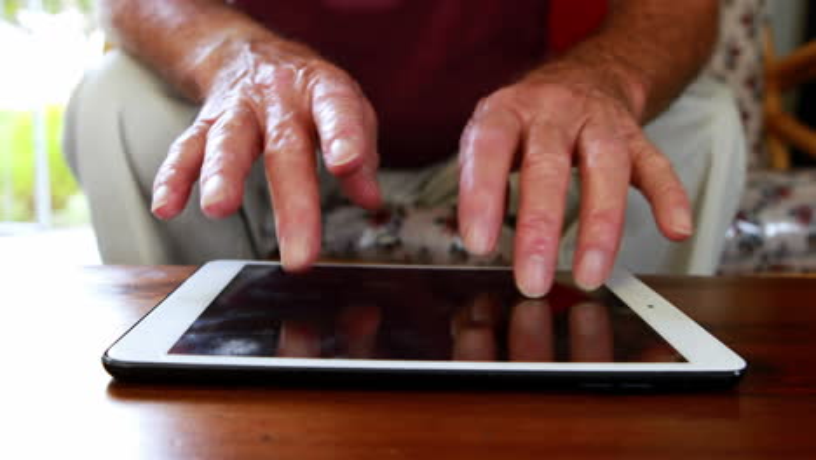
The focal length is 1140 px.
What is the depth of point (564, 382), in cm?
33.4
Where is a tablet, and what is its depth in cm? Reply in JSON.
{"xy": [417, 330], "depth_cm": 37.0}
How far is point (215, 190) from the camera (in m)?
0.392
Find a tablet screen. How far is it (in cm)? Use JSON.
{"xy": [417, 317], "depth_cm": 38.6}
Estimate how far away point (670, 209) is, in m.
0.412
